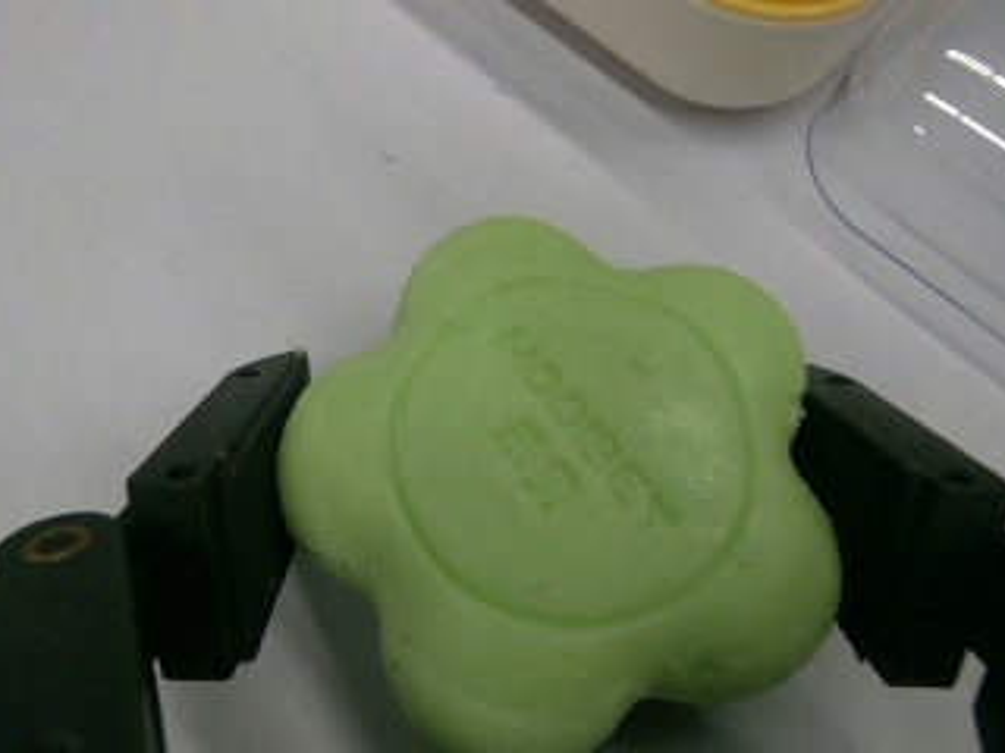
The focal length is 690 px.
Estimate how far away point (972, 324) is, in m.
0.117
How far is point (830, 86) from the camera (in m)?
0.135
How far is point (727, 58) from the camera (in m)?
0.114
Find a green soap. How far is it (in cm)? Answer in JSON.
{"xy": [541, 484], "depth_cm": 6.6}
